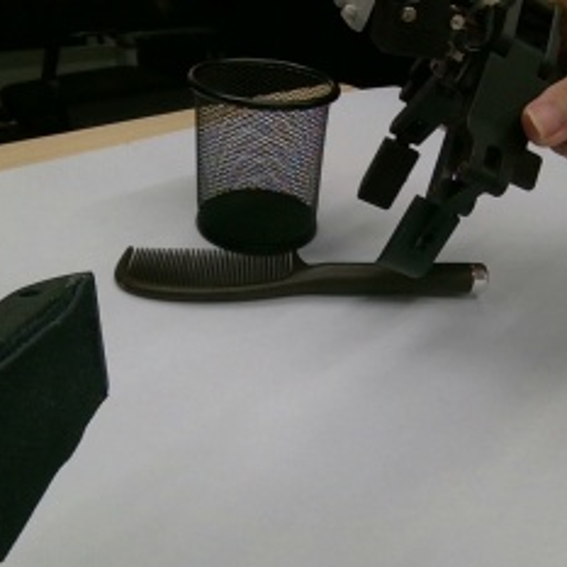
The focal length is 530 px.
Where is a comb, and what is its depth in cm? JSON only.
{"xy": [166, 273], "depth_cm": 30.8}
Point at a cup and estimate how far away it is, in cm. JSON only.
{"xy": [264, 195], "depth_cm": 31.8}
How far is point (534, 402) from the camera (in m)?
0.27
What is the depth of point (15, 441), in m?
0.07
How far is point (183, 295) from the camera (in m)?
0.30
